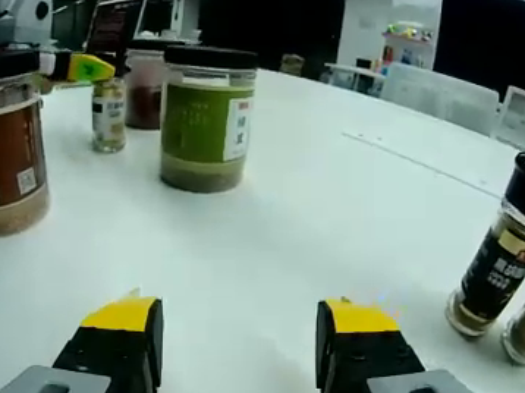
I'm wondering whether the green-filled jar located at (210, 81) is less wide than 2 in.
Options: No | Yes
No
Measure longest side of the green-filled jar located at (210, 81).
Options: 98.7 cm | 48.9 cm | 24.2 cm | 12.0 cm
12.0 cm
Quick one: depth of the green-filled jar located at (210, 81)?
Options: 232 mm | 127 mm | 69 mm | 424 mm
232 mm
